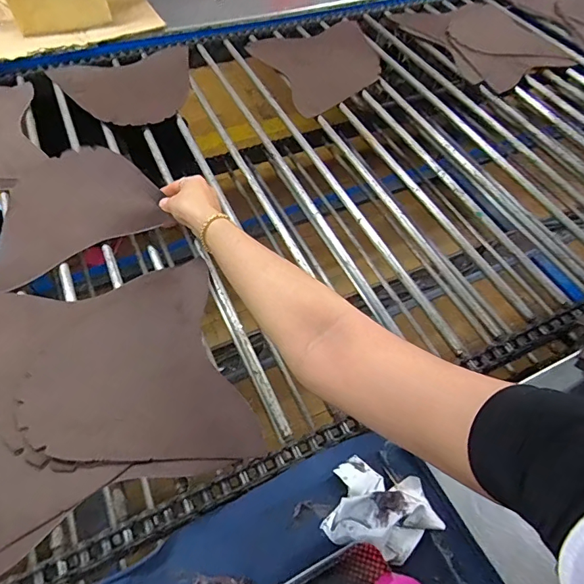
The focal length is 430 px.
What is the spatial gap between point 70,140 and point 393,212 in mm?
533

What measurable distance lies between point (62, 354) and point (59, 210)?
0.756 feet

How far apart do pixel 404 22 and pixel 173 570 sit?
108.7cm

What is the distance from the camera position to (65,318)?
504 millimetres

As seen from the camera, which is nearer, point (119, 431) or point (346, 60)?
point (119, 431)

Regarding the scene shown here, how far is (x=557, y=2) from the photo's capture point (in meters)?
1.05

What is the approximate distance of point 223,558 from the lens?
14.47 inches

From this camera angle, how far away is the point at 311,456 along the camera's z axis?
0.43 m

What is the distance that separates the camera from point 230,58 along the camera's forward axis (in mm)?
882

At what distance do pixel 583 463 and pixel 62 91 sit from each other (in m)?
0.89

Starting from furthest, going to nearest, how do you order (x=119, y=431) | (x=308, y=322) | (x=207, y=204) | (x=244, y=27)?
(x=244, y=27) → (x=207, y=204) → (x=119, y=431) → (x=308, y=322)

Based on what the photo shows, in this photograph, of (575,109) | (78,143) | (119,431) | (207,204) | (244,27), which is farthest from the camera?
(244,27)

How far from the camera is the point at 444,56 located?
902 millimetres

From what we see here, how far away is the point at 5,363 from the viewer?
1.542ft

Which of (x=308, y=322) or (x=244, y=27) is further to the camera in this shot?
(x=244, y=27)

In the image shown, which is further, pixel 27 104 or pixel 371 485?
pixel 27 104

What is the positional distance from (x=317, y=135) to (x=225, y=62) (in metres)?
0.28

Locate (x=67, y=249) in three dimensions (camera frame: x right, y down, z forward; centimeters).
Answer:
(-29.6, -5.6, 57.4)

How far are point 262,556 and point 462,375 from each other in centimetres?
23.1

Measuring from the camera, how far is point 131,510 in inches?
16.08

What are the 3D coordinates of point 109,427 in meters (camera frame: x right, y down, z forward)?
(-0.185, 0.137, 0.441)

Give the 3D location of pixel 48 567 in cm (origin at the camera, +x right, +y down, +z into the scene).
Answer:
(-21.3, 24.1, 38.1)

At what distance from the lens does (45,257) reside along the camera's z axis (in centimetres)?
56.5
